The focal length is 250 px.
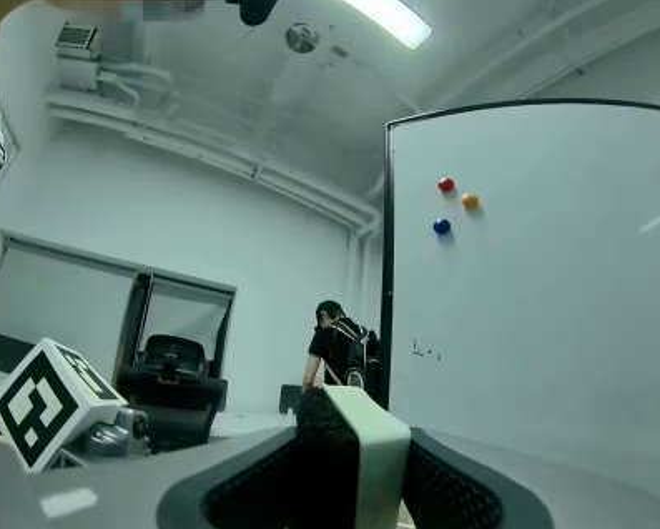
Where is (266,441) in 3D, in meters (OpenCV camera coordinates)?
(-0.023, 0.060, 0.073)

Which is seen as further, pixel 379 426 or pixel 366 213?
pixel 366 213

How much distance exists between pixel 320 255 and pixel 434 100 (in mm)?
1859

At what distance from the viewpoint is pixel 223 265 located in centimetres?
221.7

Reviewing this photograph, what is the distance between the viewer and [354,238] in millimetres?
2939

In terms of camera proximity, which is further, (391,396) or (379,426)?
(391,396)

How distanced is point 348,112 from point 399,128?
2159 millimetres

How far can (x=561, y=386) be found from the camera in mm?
230

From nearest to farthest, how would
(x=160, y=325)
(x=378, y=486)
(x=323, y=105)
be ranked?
(x=378, y=486)
(x=160, y=325)
(x=323, y=105)

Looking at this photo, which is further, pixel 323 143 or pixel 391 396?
pixel 323 143

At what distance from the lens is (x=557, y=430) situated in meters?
0.21

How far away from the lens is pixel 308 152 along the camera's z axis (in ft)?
9.13

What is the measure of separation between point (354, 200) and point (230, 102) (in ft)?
5.12

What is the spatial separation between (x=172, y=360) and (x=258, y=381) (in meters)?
1.15

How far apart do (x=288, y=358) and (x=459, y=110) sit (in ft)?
7.23

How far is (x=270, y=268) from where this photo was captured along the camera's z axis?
94.71 inches

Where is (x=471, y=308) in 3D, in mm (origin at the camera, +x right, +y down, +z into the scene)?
(214, 62, 339)

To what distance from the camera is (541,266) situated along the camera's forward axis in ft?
1.02

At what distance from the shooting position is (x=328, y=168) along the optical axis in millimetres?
2858

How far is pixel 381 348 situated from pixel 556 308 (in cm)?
27.7

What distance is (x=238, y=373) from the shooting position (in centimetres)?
198.4

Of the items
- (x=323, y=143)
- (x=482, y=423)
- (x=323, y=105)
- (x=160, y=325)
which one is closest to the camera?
(x=482, y=423)

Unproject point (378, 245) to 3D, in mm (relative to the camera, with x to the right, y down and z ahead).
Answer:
(559, -232, 2919)
